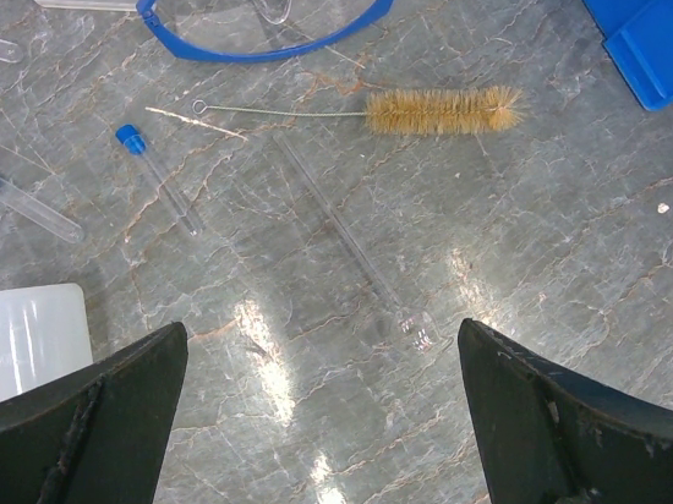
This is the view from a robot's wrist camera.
- What is the separation between the fingertips and the tan-bristled tube brush, in inches? Reply in plain English.
- Straight-line range from the fingertips to the tan-bristled tube brush: 7.7 inches.
- What is the separation between the fingertips and the white bottle near x=31, y=334, in inches? Reply in plain English.
- Straight-line range from the fingertips to the white bottle near x=31, y=334: 8.2 inches.
- What is the separation between the fingertips and the blue divided bin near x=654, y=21, in inches? Reply in plain English.
- Straight-line range from the fingertips to the blue divided bin: 10.8 inches.
